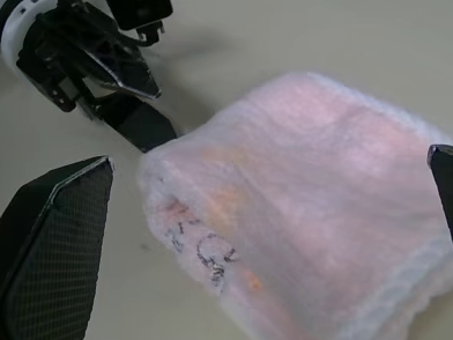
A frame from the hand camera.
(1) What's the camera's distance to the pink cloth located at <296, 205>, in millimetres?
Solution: 215 mm
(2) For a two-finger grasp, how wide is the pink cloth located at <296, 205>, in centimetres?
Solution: 14.3 cm
